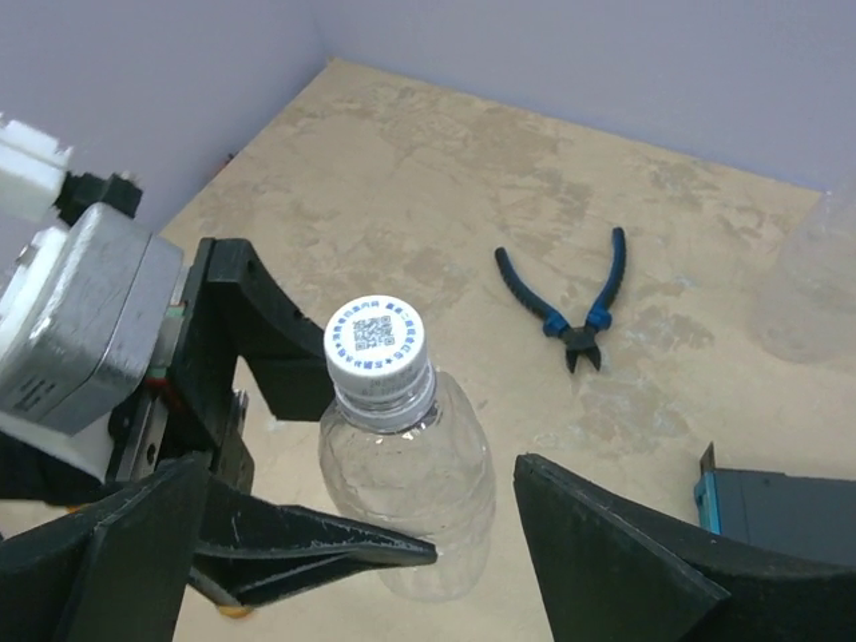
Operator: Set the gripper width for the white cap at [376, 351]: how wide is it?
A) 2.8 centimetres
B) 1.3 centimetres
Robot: A) 2.8 centimetres
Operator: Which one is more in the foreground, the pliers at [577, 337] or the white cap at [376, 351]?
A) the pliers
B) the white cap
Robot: B) the white cap
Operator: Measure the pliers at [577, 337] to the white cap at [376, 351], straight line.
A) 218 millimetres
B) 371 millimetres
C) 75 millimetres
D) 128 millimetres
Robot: B) 371 millimetres
